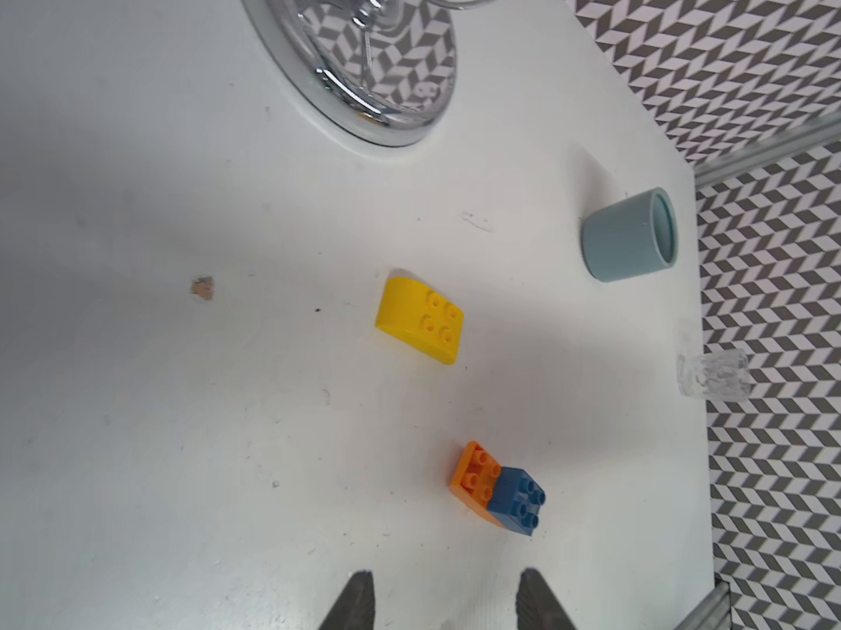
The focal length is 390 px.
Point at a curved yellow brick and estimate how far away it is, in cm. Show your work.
Pixel: (421, 321)
Edges: (382, 296), (460, 338)
Apparent span = √((460 - 382)² + (338 - 296)²) = 89 px
Actual span ≈ 6.2 cm
Depth = focal length × actual span / apparent span = 390 × 6.2 / 89 = 27.2 cm
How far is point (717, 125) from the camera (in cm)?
65.8
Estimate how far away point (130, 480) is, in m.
0.162
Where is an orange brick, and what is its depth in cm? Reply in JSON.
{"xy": [472, 478], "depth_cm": 27.1}
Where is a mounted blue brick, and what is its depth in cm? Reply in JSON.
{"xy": [517, 500], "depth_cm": 27.1}
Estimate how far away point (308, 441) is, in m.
0.215
